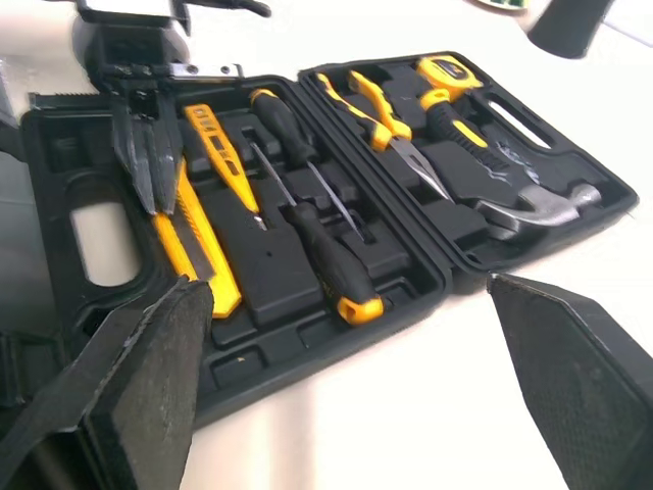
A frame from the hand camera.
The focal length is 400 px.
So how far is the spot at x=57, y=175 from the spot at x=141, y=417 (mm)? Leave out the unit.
216
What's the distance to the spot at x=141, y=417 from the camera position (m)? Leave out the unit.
0.061
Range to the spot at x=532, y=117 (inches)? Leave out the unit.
13.5
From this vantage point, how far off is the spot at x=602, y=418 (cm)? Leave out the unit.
6.2
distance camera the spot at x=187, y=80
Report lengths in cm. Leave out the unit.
23.4
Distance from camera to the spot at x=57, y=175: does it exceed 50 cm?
no
